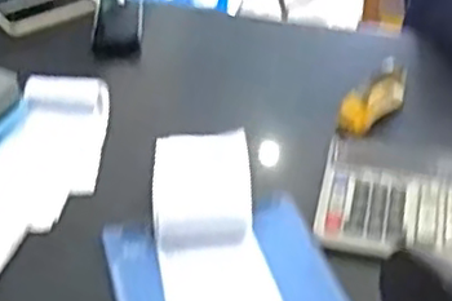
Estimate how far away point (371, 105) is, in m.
1.079
